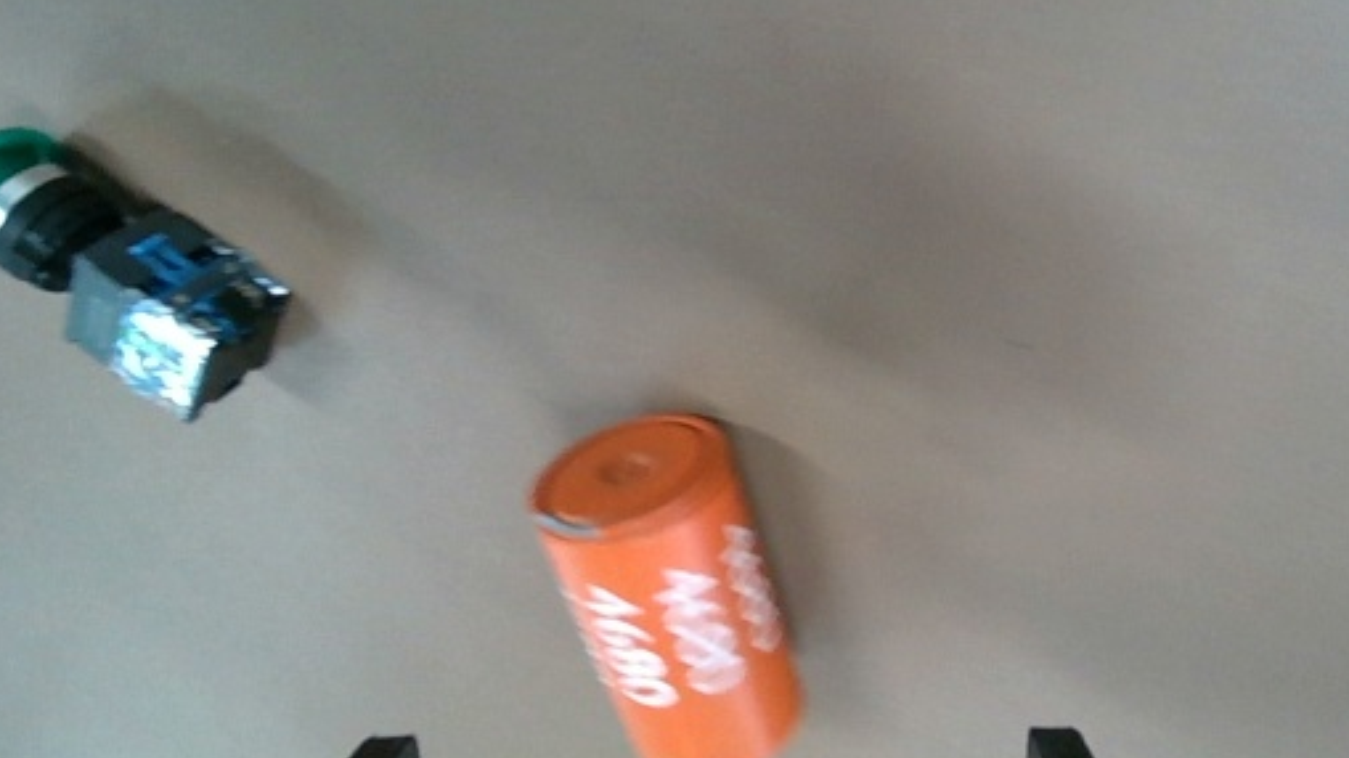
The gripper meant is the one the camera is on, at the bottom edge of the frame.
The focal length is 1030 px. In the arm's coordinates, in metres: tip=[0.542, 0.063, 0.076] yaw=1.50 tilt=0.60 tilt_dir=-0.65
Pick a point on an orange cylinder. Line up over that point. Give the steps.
Orange cylinder: pixel (677, 595)
Going straight down, the gripper lands at: (879, 445)
Gap right in the picture ≈ -0.034 m
Gap up in the picture ≈ -0.022 m
Picture right, in the arm's axes = (cos(yaw), sin(yaw)) = (cos(1.50), sin(1.50)) = (0.071, 0.997)
Picture up, in the arm's axes = (-sin(yaw), cos(yaw)) = (-0.997, 0.071)
Move = gap right × picture right + gap up × picture up = -0.034 × (0.071, 0.997) + (-0.022) × (-0.997, 0.071) = (0.020, -0.035) m
Goal = tip + move = (0.542, 0.063) + (0.020, -0.035) = (0.562, 0.028) m
Length of the move = √(0.020² + (-0.035)²) = 0.040 m
Lined up before moving (within 0.02 m)? 0.040 ≥ 0.02, so no
